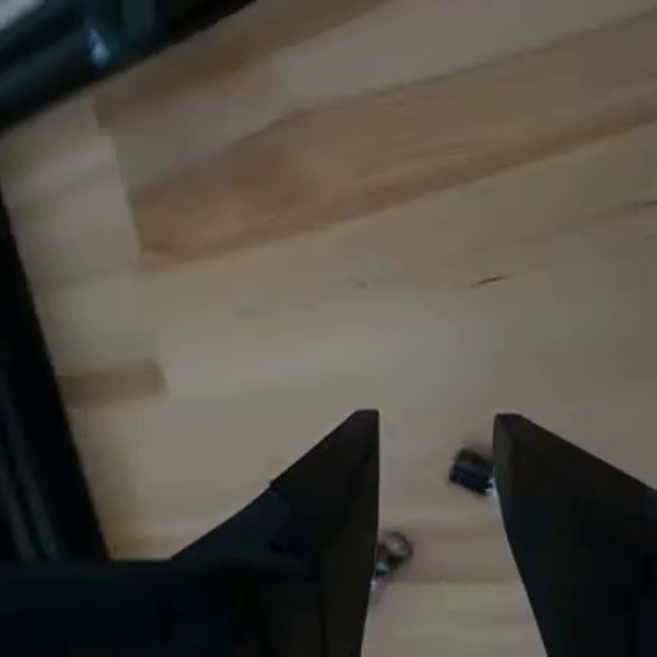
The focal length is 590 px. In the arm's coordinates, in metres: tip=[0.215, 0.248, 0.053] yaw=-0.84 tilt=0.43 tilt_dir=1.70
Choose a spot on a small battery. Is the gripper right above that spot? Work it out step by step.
Small battery: at (471, 469)
Going straight down, the gripper lands at: (490, 381)
Offset right in the image ≈ -0.005 m
Offset up in the image ≈ -0.026 m
Image right, in the arm's axes = (cos(yaw), sin(yaw)) = (cos(-0.84), sin(-0.84)) = (0.667, -0.745)
Image up, in the arm's axes = (-sin(yaw), cos(yaw)) = (0.745, 0.667)
Move = offset right · image right + offset up · image up = -0.005 · (0.667, -0.745) + (-0.026) · (0.745, 0.667) = (-0.023, -0.014) m
Goal = tip + move = (0.215, 0.248) + (-0.023, -0.014) = (0.192, 0.234) m
Distance to move = √((-0.023)² + (-0.014)²) = 0.027 m
Lined up (within 0.02 m)? 0.027 ≥ 0.02, so no
